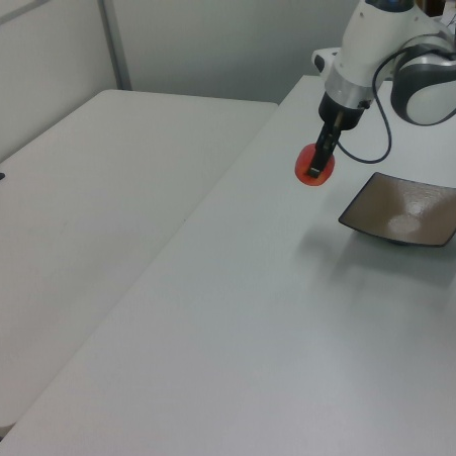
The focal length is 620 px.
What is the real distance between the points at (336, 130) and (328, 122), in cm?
2.0
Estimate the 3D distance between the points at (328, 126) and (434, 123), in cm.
20.3
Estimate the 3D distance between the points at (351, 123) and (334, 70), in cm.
10.3
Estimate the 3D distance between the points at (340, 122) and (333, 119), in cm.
1.3
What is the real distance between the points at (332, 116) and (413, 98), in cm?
18.6
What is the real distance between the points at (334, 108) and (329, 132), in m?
0.051
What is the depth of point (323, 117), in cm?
105.3
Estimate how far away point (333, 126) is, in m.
1.051
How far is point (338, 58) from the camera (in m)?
0.976
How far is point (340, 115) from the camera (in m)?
1.031
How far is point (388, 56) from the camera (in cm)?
93.1
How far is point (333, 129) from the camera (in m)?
1.055
